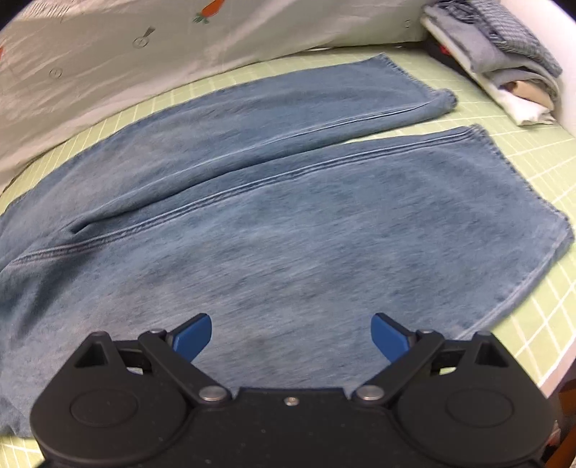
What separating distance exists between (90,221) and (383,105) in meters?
0.406

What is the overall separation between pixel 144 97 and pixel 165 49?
0.332 ft

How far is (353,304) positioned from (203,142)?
254mm

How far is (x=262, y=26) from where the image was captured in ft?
1.221

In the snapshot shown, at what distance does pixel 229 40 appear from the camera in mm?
380

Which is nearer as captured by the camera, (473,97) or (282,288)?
(282,288)

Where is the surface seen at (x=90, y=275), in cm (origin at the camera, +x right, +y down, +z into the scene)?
(-20.3, 2.6, 20.9)

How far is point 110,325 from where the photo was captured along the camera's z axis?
0.182 metres

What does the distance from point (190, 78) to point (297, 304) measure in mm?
477

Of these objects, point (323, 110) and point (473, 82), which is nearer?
point (323, 110)

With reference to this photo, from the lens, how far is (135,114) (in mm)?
374

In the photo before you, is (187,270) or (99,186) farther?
(99,186)

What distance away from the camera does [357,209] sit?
23.0 cm

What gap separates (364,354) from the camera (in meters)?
0.167

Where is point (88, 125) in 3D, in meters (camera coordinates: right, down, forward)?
(-0.415, -0.251, 0.376)

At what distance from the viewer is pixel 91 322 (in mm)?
183

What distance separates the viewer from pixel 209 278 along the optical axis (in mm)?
202

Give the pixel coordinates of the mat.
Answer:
(532, 152)
